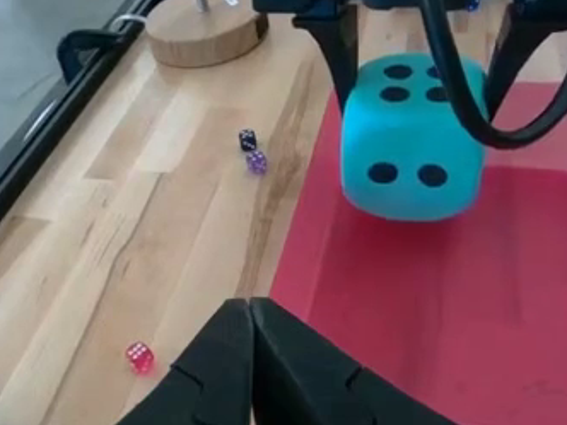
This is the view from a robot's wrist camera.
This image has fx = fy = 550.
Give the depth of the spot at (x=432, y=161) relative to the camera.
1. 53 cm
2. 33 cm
2

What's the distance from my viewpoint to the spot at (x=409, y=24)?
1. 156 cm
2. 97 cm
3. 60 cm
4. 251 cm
3

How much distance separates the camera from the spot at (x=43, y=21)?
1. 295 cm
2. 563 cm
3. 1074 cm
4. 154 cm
1

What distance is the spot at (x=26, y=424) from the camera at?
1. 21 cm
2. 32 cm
2

